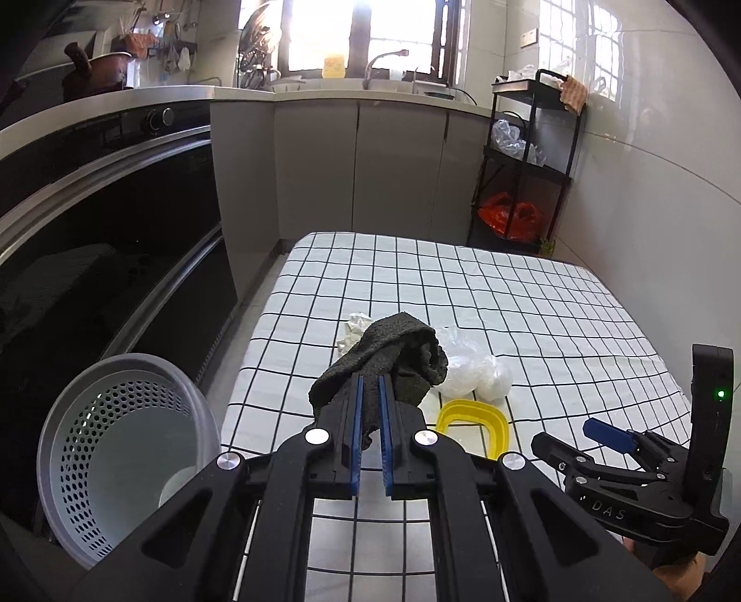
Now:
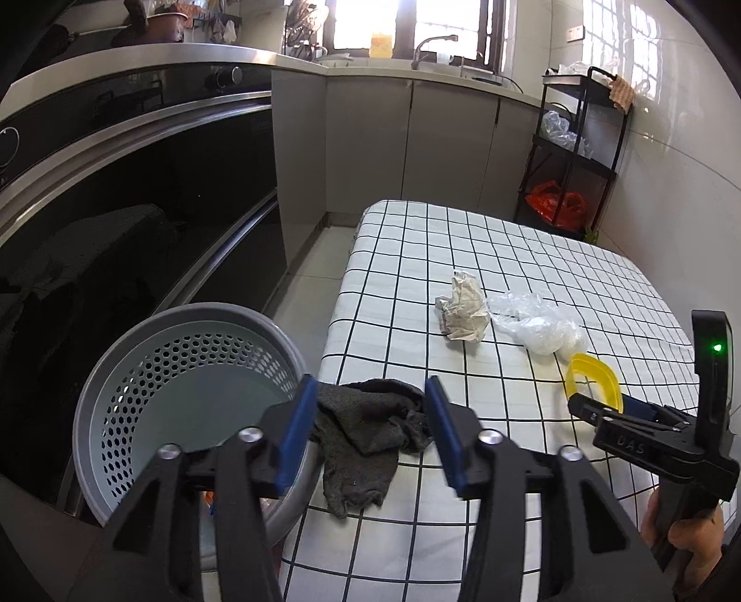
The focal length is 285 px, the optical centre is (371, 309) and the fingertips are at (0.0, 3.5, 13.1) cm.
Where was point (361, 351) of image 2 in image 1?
[259, 400]
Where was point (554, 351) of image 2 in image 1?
[469, 392]
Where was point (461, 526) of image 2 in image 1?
[342, 574]
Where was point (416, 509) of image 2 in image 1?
[298, 554]
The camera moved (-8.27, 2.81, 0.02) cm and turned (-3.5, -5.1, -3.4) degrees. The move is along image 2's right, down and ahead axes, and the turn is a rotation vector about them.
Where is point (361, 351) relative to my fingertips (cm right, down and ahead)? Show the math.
In image 1: (259, 400)
Lens distortion: too large to triangulate
Depth ≈ 27.0 cm
Right of the camera = (x - centre x) · depth / focal length = (361 - 371) · 27.0 / 285 = -0.9 cm
Down from the camera = (y - centre y) · depth / focal length = (351 - 309) · 27.0 / 285 = 4.0 cm
From the fingertips = (right, down, depth) - fingertips = (-0.9, 4.0, 27.0) - (0.0, 3.5, 13.1) = (-0.9, 0.5, 13.9) cm
Between the fingers? no
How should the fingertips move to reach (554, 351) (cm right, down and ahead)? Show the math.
In image 1: (469, 392)
Lens distortion: too large to triangulate
Depth ≈ 25.8 cm
Right of the camera ≈ 19.8 cm
Down from the camera ≈ 4.5 cm
From the fingertips = (right, down, depth) - fingertips = (19.8, 4.5, 25.8) - (0.0, 3.5, 13.1) = (19.8, 1.0, 12.7) cm
Between the fingers? no
